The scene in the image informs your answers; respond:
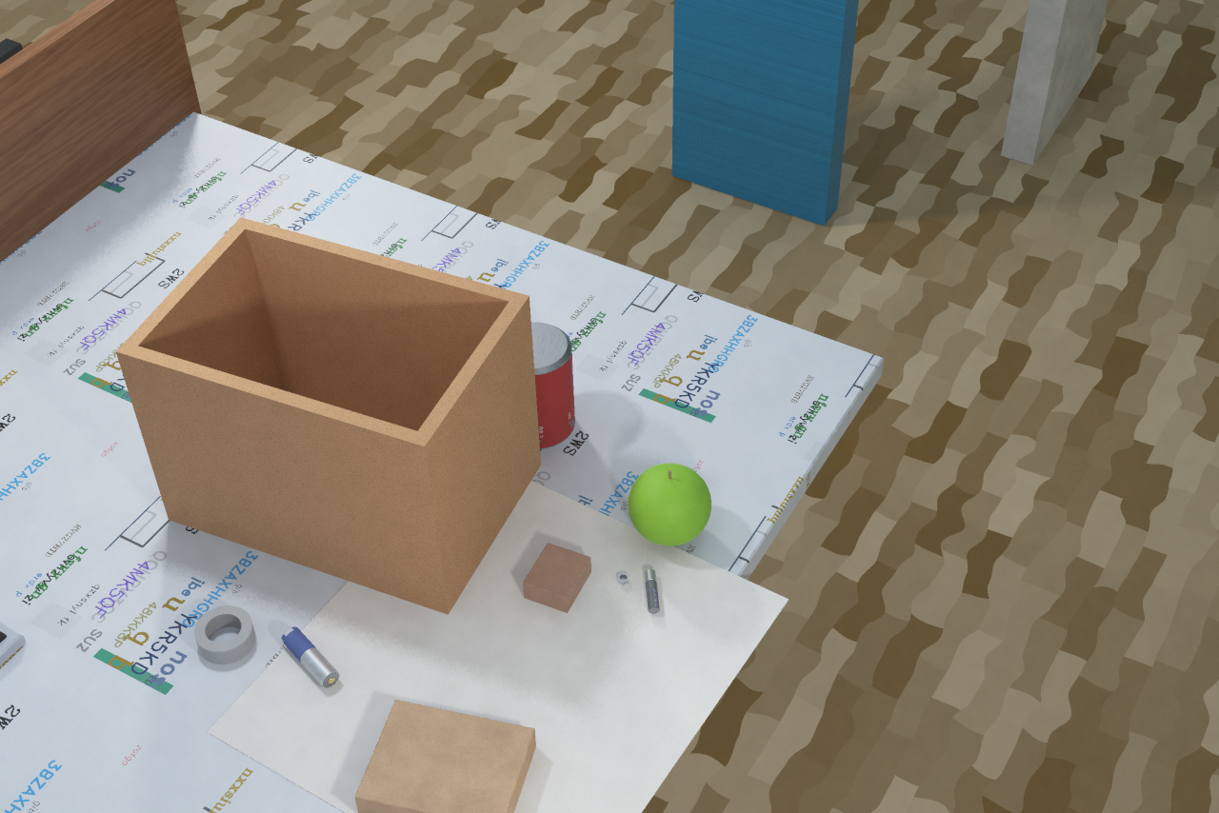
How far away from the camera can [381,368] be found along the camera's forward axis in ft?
5.207

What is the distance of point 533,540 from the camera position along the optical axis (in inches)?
60.67

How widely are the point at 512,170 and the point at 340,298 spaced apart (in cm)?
161.5

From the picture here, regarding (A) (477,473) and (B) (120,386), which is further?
(B) (120,386)

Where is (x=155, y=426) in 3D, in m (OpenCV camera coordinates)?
(-0.406, 0.018, 1.466)

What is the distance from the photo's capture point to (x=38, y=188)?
1.859m

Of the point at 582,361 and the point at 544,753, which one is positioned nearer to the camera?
the point at 544,753

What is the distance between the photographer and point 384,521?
4.660 feet

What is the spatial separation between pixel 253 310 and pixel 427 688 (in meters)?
0.417

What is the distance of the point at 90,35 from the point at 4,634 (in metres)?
0.737

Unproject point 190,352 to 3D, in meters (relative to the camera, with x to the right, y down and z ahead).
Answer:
(-0.383, -0.049, 1.499)

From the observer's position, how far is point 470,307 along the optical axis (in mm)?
1476

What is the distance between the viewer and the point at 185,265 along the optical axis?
183.7 cm

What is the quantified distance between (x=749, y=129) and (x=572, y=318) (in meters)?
1.262

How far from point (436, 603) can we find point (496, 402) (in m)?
0.191

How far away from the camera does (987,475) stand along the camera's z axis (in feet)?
8.337

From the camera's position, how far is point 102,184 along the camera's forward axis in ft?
6.386

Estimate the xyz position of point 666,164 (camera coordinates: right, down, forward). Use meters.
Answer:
(0.108, -0.462, 3.123)

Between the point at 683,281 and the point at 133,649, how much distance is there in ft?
5.203

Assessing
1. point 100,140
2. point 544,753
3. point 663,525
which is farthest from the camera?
point 100,140

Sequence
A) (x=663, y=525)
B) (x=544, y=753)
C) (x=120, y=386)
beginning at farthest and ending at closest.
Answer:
(x=120, y=386) → (x=663, y=525) → (x=544, y=753)

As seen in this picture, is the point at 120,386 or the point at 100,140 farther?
the point at 100,140

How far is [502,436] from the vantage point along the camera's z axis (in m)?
1.487
